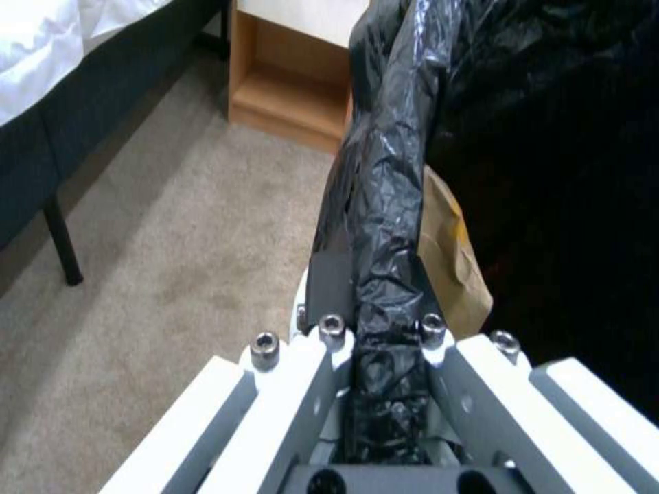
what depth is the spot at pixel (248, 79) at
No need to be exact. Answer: That's 1146 mm.
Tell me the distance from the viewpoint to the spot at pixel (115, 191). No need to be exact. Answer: The depth is 792 mm.
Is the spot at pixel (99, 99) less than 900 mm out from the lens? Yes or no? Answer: Yes
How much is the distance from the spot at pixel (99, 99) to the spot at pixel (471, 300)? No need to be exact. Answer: Approximately 644 mm.
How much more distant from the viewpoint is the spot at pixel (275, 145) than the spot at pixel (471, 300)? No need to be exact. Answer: The gap is 876 mm.
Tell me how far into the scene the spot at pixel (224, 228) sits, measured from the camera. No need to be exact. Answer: Estimated at 815 mm.
